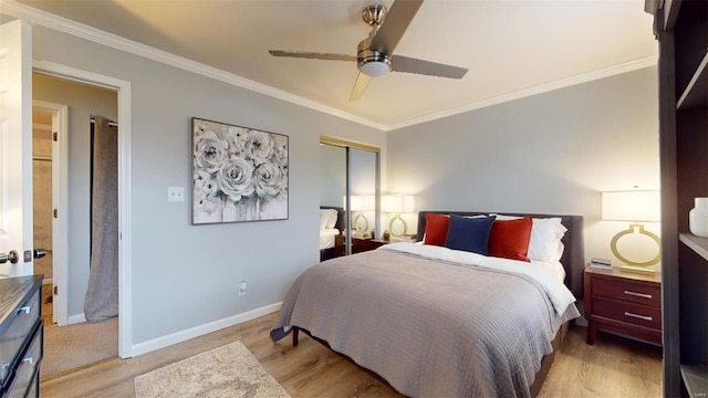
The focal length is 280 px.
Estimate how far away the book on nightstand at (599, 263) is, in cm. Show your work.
Endpoints: (590, 262), (611, 265)
True span ≈ 19.0 cm
Apparent span = √((611 - 590)² + (265 - 262)²) = 21 px
Depth = focal length × true span / apparent span = 280 × 19.0 / 21 = 253.3 cm
